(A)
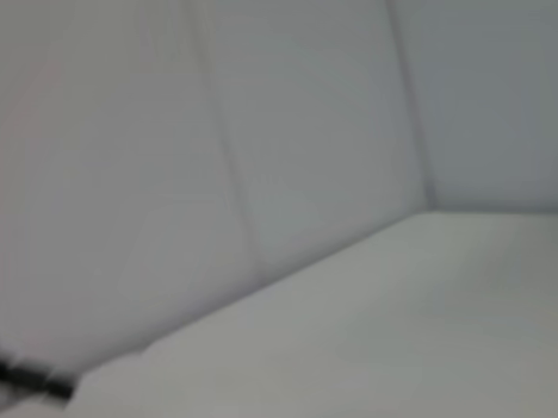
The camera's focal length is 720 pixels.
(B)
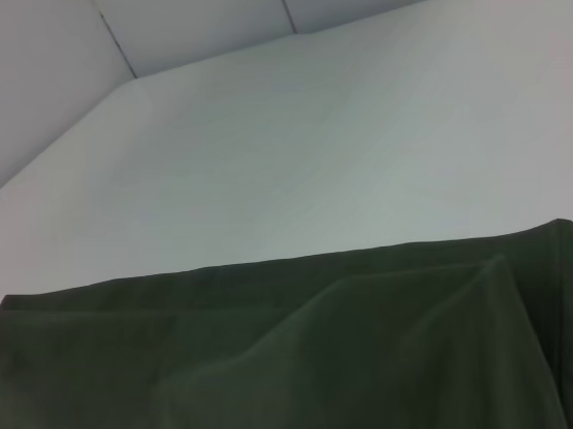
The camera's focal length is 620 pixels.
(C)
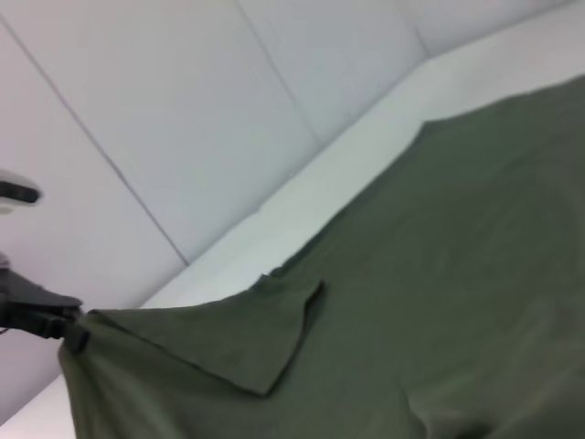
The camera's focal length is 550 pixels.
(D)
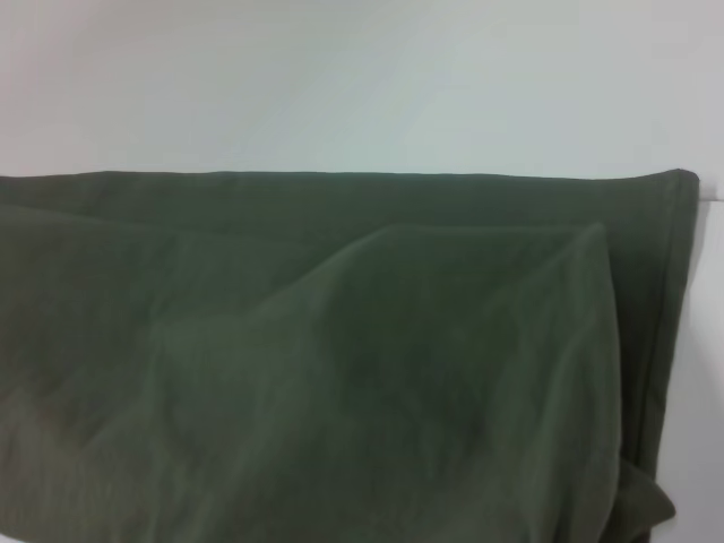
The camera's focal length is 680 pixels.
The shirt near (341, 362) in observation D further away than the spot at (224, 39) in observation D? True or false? false
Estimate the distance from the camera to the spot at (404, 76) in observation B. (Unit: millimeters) 720 millimeters
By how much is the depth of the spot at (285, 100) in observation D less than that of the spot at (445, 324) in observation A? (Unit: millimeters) 283 millimeters
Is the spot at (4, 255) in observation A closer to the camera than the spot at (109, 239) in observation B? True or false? false
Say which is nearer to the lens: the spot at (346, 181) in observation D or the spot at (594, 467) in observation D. the spot at (594, 467) in observation D
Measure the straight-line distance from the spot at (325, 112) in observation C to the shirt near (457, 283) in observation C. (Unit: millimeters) 765 millimeters
